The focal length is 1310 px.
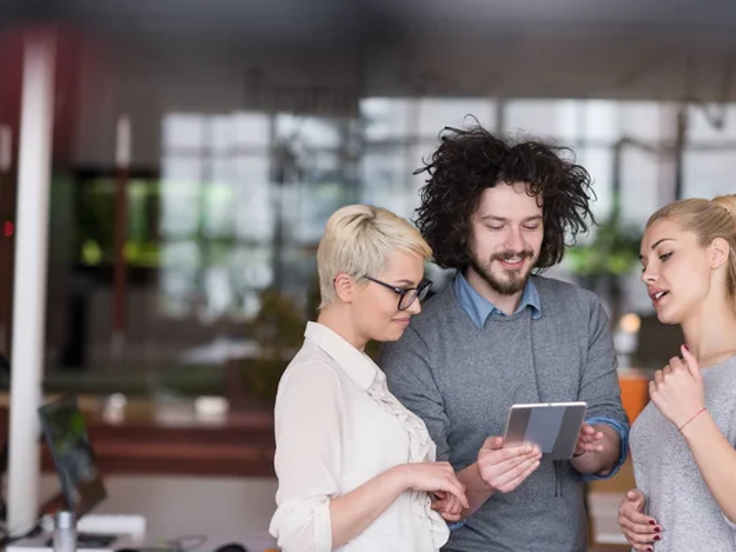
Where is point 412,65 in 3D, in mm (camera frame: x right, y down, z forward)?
(435, -2073, 12902)

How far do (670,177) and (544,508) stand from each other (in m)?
10.6

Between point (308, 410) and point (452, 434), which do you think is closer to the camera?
point (308, 410)

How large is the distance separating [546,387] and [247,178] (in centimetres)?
1100

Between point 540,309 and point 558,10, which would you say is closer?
point 540,309

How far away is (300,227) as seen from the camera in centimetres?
1335

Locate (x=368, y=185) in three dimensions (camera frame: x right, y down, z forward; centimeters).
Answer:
(0, -91, 1312)

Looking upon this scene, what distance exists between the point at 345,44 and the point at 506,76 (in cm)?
163

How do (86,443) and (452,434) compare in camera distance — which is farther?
(86,443)

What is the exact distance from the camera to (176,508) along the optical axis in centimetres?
696

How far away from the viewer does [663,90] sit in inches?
507

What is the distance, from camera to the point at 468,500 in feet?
9.15

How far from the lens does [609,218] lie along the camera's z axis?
43.2ft

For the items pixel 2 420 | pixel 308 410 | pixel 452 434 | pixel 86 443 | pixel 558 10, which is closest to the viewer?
pixel 308 410

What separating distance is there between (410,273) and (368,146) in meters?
10.6

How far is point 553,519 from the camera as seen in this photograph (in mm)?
3037

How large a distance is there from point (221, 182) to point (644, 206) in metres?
4.44

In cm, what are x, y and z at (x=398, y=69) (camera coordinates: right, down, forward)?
(30, -204, 1295)

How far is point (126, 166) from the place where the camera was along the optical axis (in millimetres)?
14042

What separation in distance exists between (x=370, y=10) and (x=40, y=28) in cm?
320

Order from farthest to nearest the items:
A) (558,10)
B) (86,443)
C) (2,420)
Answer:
1. (558,10)
2. (2,420)
3. (86,443)

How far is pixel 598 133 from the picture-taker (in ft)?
43.8

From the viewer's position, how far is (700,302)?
267cm
